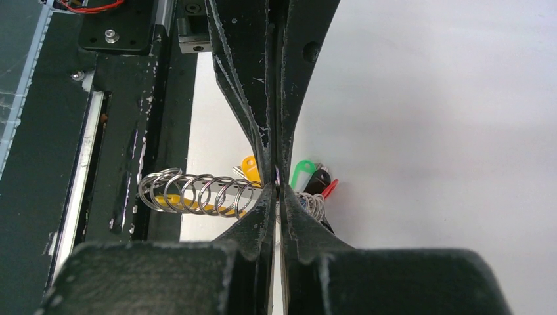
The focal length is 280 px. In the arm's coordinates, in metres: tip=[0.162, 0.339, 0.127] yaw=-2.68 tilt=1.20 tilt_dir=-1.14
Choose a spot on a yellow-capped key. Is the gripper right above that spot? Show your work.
Yellow-capped key: pixel (248, 165)
Going straight down, the gripper lands at: (269, 215)
Error right in the image ≈ -0.021 m
Error up in the image ≈ 0.047 m
Image right, in the arm's axes = (cos(yaw), sin(yaw)) = (cos(-2.68), sin(-2.68)) = (-0.895, -0.445)
Image up, in the arm's axes = (-sin(yaw), cos(yaw)) = (0.445, -0.895)
Move = error right * image right + error up * image up = -0.021 * (-0.895, -0.445) + 0.047 * (0.445, -0.895) = (0.040, -0.033) m
Target = tip + move = (0.162, 0.339) + (0.040, -0.033) = (0.202, 0.306) m
Distance to move = sqrt(0.040^2 + (-0.033)^2) = 0.052 m
Lined up (within 0.02 m)? 0.052 >= 0.02, so no
